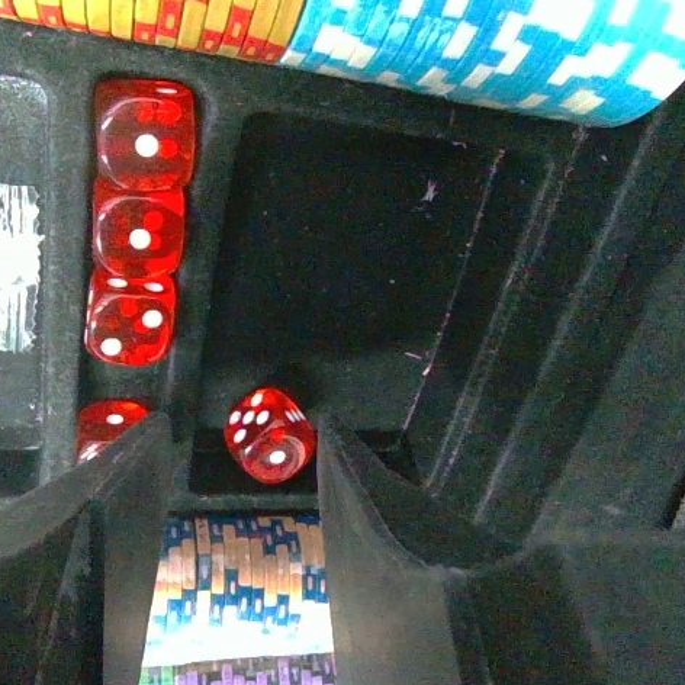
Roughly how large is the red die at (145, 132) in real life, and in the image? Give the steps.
Actual span ≈ 1.9 cm
Edges: (145, 80), (145, 190)
Span in pixels = 190 - 80 = 110 px
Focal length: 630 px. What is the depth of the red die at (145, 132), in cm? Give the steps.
Depth = focal length · actual span / span in pixels = 630 · 1.9 / 110 = 10.9 cm
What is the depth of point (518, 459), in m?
0.152
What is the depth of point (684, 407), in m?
0.131
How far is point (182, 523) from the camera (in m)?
0.161
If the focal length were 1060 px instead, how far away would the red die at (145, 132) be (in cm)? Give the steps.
Depth = focal length · actual span / span in pixels = 1060 · 1.9 / 110 = 18.3 cm
